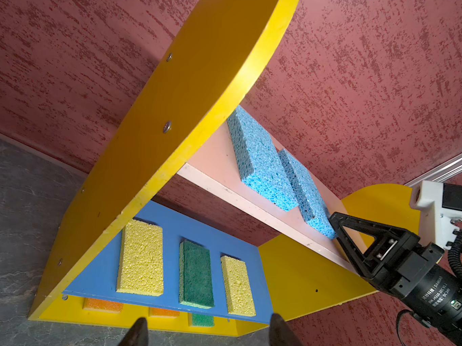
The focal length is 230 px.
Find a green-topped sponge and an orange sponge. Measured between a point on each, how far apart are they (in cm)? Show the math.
Green-topped sponge: at (196, 293), depth ≈ 42.8 cm
Orange sponge: at (90, 306), depth ≈ 41.9 cm
Difference across the image ≈ 19.5 cm
Depth difference = 42.8 − 41.9 = 0.9 cm
Distance = √(difference across the image² + depth difference²) = √(19.5² + 0.9²) = 19.5 cm
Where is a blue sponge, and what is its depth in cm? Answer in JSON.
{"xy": [314, 210], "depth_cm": 28.6}
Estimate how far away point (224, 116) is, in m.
0.140
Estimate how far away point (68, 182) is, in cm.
54.5
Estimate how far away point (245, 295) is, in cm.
52.4
